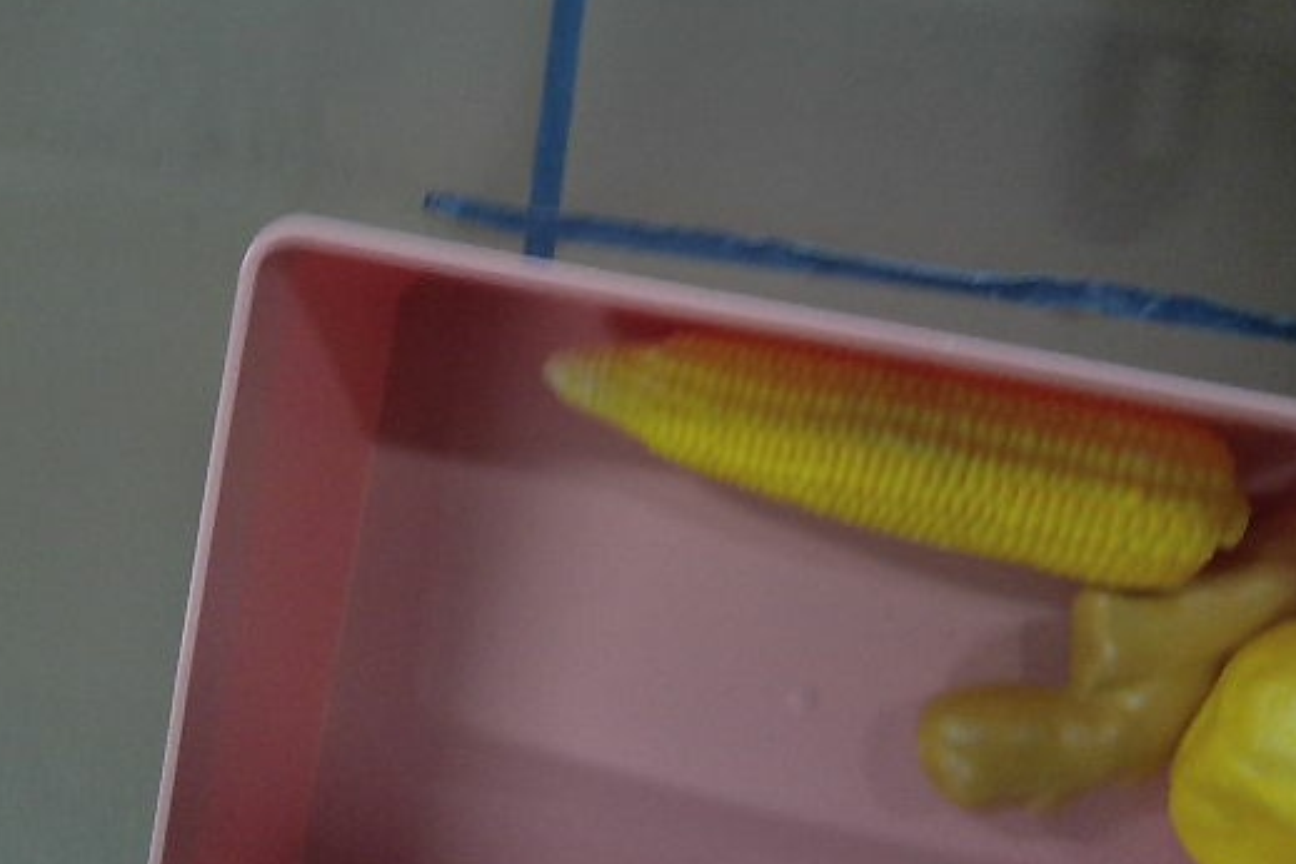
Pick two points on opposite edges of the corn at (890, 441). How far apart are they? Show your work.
True size ~ 19.2 cm
Edges: (550, 361), (1245, 525)
Size in the image = sqrt((1245 - 550)**2 + (525 - 361)**2) = 714 px
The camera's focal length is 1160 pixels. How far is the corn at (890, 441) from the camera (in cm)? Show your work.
Depth = focal length * true size / size in the image = 1160 * 19.2 / 714 = 31.2 cm
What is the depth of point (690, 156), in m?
0.35
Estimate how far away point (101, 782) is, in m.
0.41
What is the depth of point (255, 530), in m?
0.31
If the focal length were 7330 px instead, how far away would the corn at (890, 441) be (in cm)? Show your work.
Depth = focal length * true size / size in the image = 7330 * 19.2 / 714 = 197.1 cm
